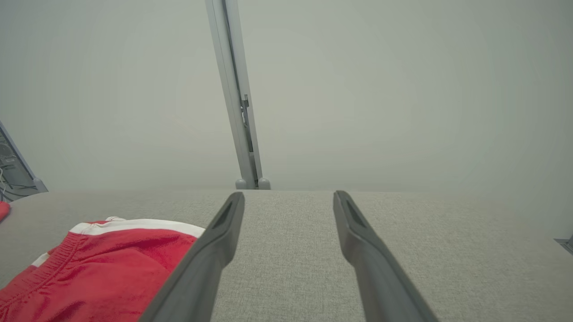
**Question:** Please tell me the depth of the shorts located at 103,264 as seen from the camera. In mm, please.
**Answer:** 206 mm

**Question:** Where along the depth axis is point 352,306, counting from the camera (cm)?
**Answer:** 20.2 cm

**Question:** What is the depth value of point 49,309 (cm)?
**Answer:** 16.6 cm

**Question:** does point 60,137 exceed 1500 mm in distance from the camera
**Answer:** Nope

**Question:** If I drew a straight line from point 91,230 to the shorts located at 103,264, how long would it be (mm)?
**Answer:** 55 mm

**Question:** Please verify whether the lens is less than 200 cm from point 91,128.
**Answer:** Yep

